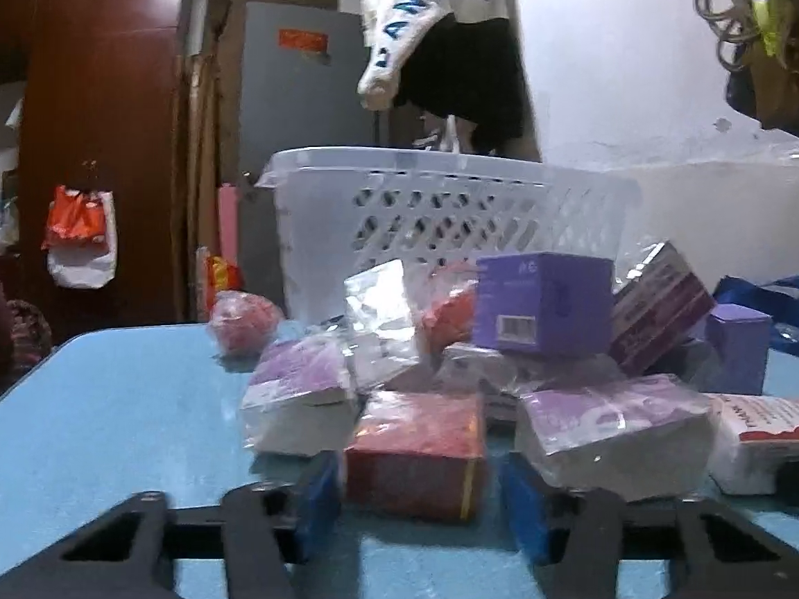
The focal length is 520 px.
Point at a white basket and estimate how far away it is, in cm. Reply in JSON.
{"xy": [352, 209], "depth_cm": 30.0}
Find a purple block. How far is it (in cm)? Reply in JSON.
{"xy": [545, 303], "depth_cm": 18.5}
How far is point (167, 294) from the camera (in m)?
2.158
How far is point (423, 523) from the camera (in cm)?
15.5
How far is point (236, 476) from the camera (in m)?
0.178
